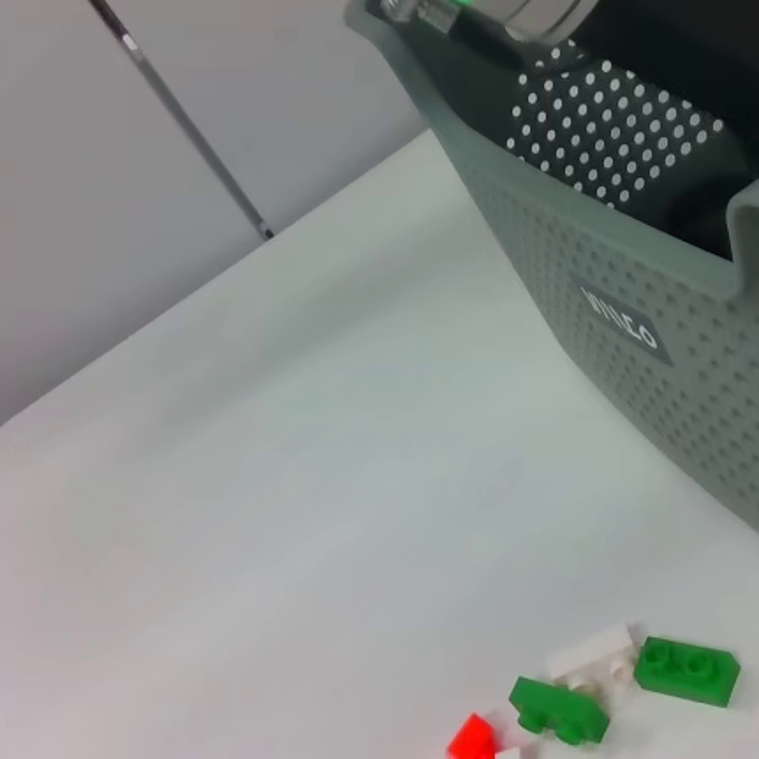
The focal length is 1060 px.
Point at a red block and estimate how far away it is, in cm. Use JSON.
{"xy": [476, 731], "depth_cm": 37.1}
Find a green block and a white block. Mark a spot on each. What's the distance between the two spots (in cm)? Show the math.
Green block: pixel (675, 670), depth ≈ 35.7 cm
White block: pixel (601, 661), depth ≈ 36.8 cm
Difference across the image ≈ 2.3 cm
Depth difference = 36.8 − 35.7 = 1.1 cm
Total distance = √(difference across the image² + depth difference²) = √(2.3² + 1.1²) = 2.5 cm
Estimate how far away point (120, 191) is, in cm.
75.3
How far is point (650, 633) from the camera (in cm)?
38.2
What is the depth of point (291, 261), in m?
0.74
